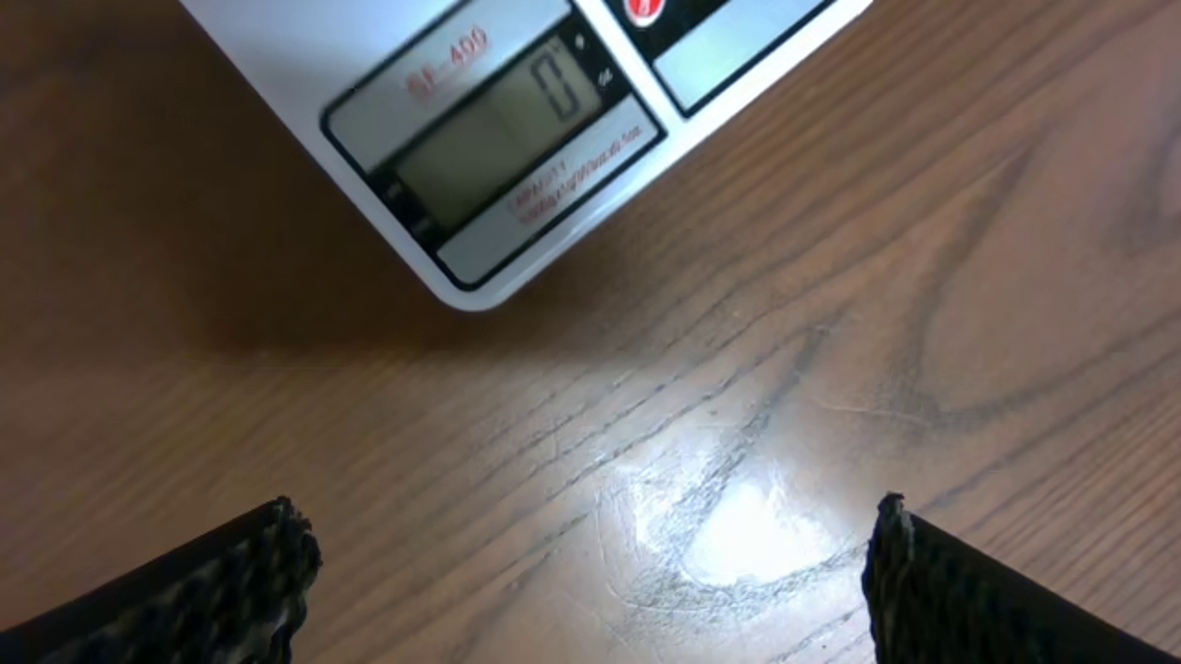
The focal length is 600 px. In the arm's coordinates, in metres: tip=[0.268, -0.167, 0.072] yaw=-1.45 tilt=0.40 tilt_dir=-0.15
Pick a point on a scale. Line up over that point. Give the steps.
Scale: pixel (489, 113)
Where the gripper would land: (559, 427)
Offset right in the picture ≈ -0.020 m
Offset up in the picture ≈ 0.083 m
Picture right, in the arm's axes = (cos(yaw), sin(yaw)) = (cos(-1.45), sin(-1.45)) = (0.121, -0.993)
Picture up, in the arm's axes = (-sin(yaw), cos(yaw)) = (0.993, 0.121)
Move = offset right × picture right + offset up × picture up = -0.020 × (0.121, -0.993) + 0.083 × (0.993, 0.121) = (0.080, 0.030) m
Target = tip + move = (0.268, -0.167) + (0.080, 0.030) = (0.348, -0.137) m
Distance to move = √(0.080² + 0.030²) = 0.085 m
Lined up already (within 0.02 m)? 0.085 ≥ 0.02, so no
